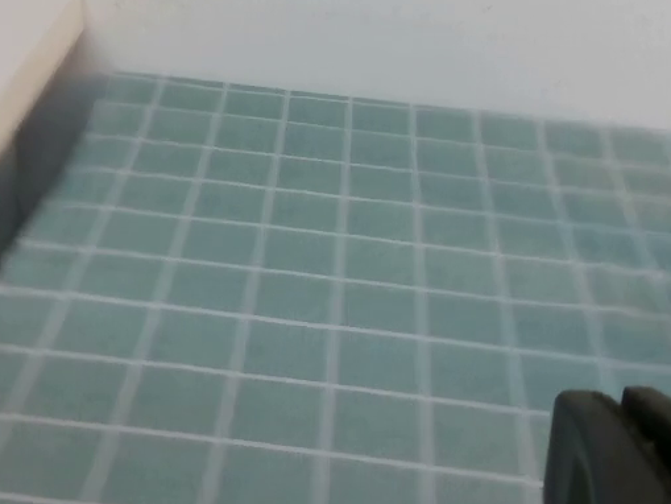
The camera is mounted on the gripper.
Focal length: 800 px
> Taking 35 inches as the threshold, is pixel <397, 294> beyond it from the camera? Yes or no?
no
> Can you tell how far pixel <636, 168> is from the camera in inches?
22.9
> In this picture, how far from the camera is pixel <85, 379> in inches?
14.9
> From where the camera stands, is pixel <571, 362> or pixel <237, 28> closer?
pixel <571, 362>
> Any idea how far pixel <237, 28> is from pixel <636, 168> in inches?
12.0
